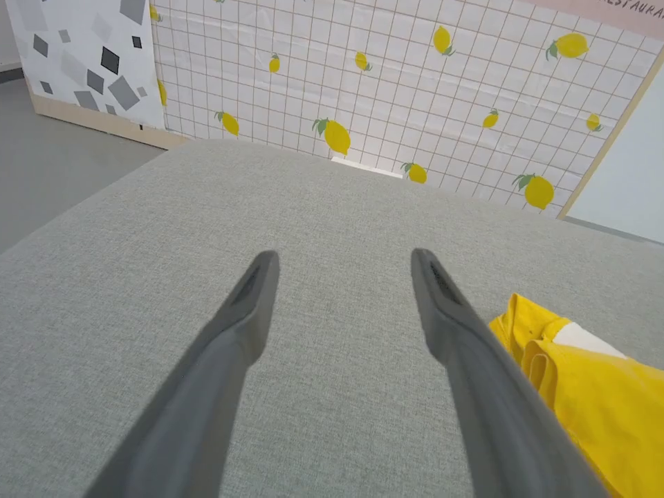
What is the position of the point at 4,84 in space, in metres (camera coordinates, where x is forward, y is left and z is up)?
(1.409, 1.470, 0.736)

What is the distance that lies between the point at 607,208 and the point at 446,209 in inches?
40.07

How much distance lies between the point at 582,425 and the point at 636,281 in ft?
0.85

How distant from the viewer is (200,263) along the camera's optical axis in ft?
0.95

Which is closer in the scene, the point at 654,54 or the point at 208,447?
the point at 208,447

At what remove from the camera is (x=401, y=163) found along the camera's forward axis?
38.34 inches

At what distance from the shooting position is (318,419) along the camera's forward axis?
209mm

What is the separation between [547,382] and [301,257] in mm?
206

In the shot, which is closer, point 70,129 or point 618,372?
point 618,372

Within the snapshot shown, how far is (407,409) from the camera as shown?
21.9cm

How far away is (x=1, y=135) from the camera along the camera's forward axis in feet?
3.56

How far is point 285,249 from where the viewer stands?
0.31 meters

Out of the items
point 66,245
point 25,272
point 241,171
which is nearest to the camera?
point 25,272

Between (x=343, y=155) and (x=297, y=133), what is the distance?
0.499 ft

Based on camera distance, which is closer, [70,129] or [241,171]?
[241,171]

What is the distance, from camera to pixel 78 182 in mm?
953

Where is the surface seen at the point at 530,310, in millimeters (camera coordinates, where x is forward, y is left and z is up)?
(259, -153, -47)

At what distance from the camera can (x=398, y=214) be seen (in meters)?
0.39

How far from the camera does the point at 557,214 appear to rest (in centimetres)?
94.3

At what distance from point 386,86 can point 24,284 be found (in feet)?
2.77

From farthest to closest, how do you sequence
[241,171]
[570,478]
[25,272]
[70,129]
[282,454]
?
[70,129] > [241,171] > [25,272] > [282,454] > [570,478]

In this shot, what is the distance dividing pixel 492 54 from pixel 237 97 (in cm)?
68.5

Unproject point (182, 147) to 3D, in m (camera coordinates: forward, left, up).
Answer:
(0.490, 0.220, 0.150)
